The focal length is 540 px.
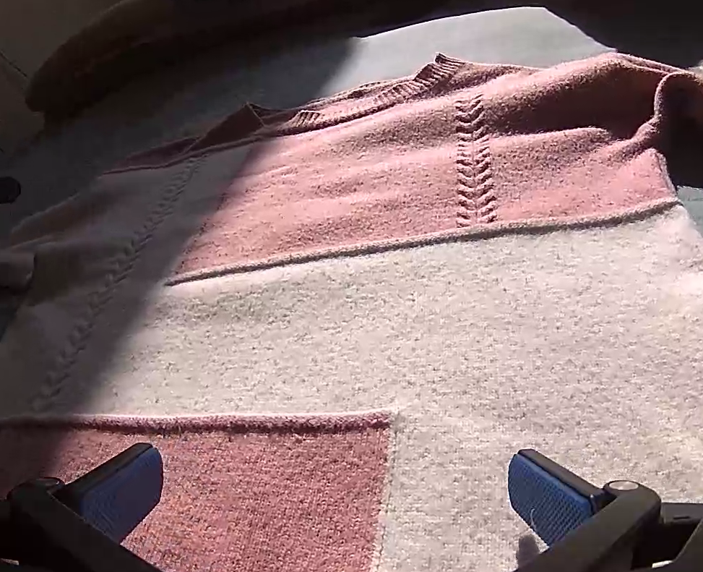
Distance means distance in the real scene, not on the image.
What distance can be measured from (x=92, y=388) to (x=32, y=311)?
5.53 inches

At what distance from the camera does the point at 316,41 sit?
2.420 feet

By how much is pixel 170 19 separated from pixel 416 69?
69.8 cm

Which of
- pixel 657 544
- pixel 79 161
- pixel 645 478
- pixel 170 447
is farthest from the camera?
pixel 79 161

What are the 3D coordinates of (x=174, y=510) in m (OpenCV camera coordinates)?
(-0.067, 0.085, 0.184)

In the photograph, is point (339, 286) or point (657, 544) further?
point (339, 286)

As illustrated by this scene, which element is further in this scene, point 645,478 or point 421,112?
point 421,112

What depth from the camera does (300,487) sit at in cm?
18.0

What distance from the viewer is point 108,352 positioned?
0.896 ft

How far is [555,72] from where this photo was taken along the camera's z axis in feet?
1.110

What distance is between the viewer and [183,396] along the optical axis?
9.13 inches

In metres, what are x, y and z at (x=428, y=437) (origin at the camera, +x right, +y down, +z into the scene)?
(0.027, 0.052, 0.180)

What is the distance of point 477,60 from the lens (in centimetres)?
48.0

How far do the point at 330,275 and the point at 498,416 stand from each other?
0.116 metres

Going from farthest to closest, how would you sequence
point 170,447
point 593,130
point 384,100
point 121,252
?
1. point 384,100
2. point 121,252
3. point 593,130
4. point 170,447

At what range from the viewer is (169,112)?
0.676m

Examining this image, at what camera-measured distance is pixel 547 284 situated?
22.0 centimetres

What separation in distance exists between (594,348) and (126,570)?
17.6 cm

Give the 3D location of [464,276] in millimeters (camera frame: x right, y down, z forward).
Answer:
(51, -5, 239)

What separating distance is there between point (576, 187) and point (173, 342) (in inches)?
8.94

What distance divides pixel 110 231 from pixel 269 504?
11.58 inches

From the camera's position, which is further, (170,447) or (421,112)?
(421,112)

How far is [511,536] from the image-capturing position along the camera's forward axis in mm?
144
